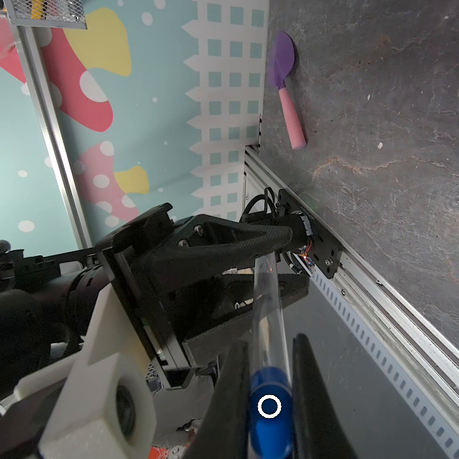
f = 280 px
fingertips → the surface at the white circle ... 1.2 inches
